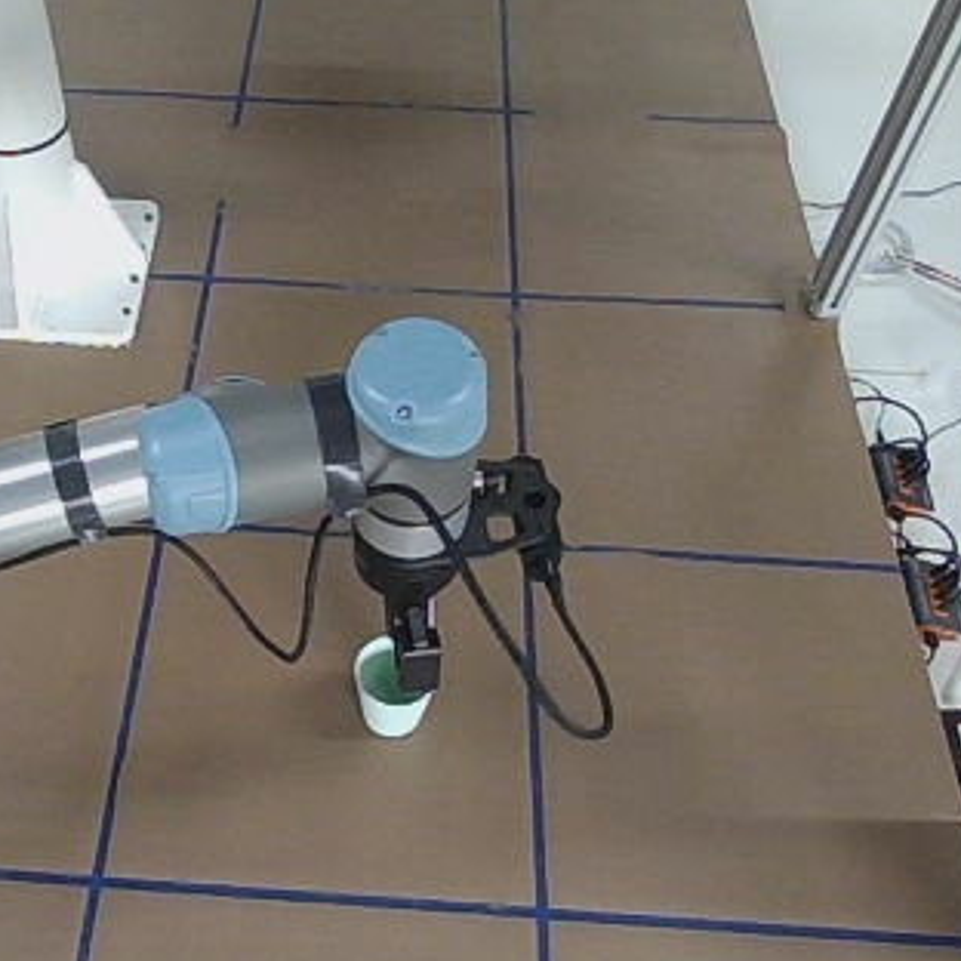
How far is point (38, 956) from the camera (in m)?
0.985
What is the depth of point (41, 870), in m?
1.030
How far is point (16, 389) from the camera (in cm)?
136.7
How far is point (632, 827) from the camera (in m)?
1.056
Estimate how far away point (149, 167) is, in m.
1.622
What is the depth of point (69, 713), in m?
1.120
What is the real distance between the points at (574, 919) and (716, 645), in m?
0.336
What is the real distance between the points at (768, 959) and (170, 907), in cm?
52.1
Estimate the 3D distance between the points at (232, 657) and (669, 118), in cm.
111.2
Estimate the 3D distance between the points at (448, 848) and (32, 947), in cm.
37.8
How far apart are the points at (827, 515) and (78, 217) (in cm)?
94.1
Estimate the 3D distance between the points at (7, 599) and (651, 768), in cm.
67.1
